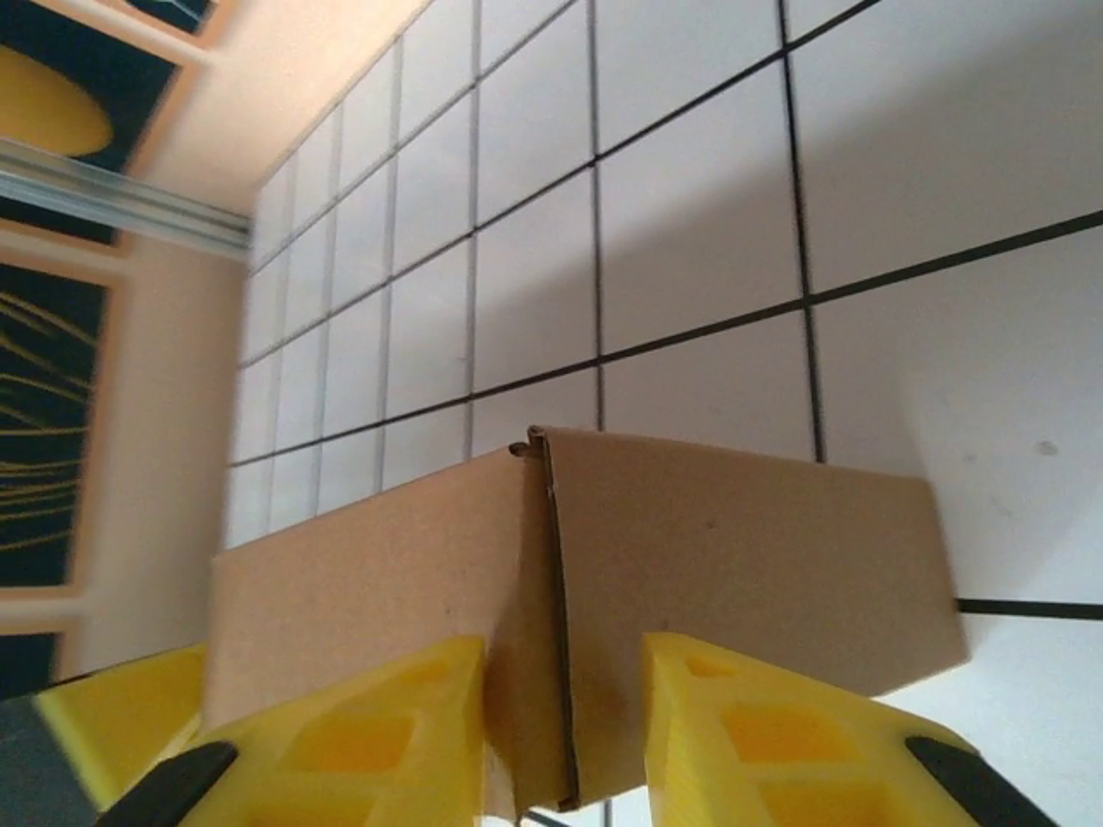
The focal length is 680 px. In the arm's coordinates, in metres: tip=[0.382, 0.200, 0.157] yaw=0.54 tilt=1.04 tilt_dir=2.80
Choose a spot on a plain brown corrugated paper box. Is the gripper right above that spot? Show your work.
Plain brown corrugated paper box: at (564, 547)
Going straight down, the gripper lands at: (566, 671)
Gap right in the picture ≈ 0.002 m
Gap up in the picture ≈ 0.016 m
Picture right, in the arm's axes = (cos(yaw), sin(yaw)) = (cos(0.54), sin(0.54)) = (0.858, 0.514)
Picture up, in the arm's axes = (-sin(yaw), cos(yaw)) = (-0.514, 0.858)
Move = gap right * picture right + gap up * picture up = 0.002 * (0.858, 0.514) + 0.016 * (-0.514, 0.858) = (-0.007, 0.015) m
Goal = tip + move = (0.382, 0.200) + (-0.007, 0.015) = (0.375, 0.215) m
Length of the move = sqrt((-0.007)^2 + 0.015^2) = 0.017 m
Lined up (within 0.02 m)? 0.017 < 0.02, so yes
